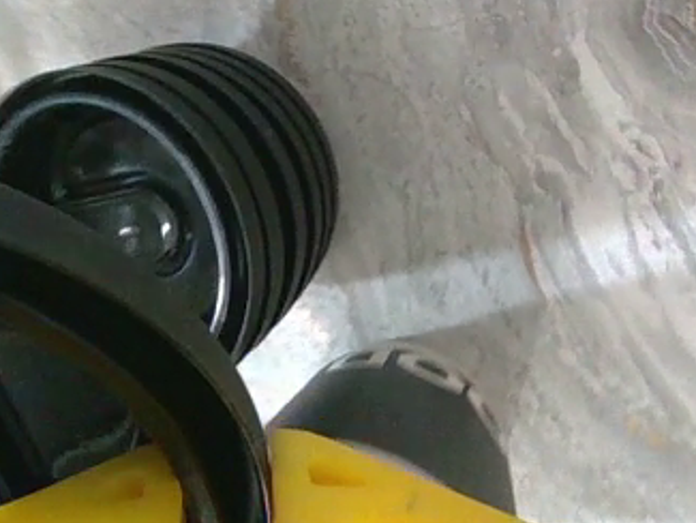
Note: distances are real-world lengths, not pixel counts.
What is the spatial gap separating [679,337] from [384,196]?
9.1cm

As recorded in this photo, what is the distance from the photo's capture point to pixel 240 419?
0.258 feet

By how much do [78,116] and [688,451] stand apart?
0.645ft

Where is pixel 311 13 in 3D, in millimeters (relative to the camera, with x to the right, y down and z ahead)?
(-11, -76, 252)

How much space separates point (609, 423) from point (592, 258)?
50 mm

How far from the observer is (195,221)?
200mm

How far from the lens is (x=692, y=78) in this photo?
0.24 meters

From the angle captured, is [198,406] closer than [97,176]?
Yes

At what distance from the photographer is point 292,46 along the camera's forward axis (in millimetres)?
256

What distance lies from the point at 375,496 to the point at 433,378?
165 mm

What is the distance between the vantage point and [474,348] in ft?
0.88

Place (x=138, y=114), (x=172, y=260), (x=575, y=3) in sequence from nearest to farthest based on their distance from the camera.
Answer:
(x=138, y=114) < (x=172, y=260) < (x=575, y=3)

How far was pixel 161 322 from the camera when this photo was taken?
72mm

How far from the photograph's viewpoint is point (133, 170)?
0.669 ft

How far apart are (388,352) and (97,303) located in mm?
187

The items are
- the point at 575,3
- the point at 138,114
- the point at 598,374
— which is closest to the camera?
the point at 138,114

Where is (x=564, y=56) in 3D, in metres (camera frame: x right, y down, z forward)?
(0.060, -0.058, 0.241)

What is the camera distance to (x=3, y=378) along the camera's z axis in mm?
92

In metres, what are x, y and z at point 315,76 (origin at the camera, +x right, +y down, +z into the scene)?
(-0.010, -0.057, 0.257)

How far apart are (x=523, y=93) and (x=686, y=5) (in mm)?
47

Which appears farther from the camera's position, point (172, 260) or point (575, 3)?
point (575, 3)

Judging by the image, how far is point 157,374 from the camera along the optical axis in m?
0.07

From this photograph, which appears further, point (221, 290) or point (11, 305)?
point (221, 290)
